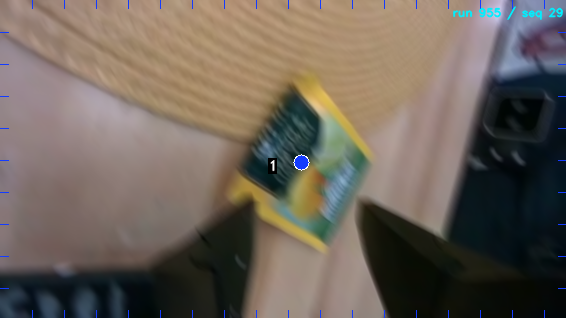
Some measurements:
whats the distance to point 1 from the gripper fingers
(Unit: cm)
2.8
